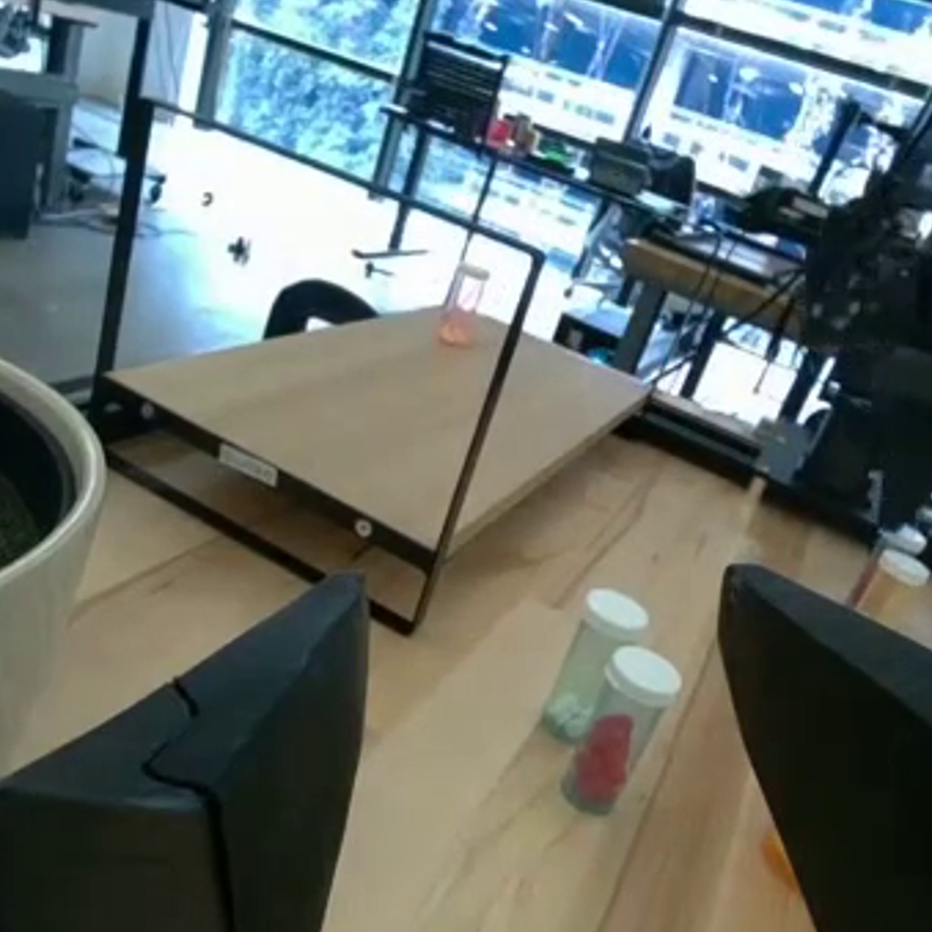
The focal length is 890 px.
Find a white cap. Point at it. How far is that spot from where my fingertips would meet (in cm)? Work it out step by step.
Where the fingertips would meet: pixel (544, 611), depth ~ 11.0 cm
White cap: pixel (639, 674), depth ~ 32.2 cm
Ahead = object depth - fingertip depth = 32.2 - 11.0 = 21.2 cm
Right of the fingertips ~ 5.4 cm
Down from the fingertips ~ 6.0 cm
Total distance = sqrt(ahead**2 + right**2 + down**2) = sqrt(21.2**2 + 5.4**2 + 6.0**2) = 22.7 cm
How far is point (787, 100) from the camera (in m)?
3.732
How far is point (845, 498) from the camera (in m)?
0.704
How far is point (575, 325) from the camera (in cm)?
271.1
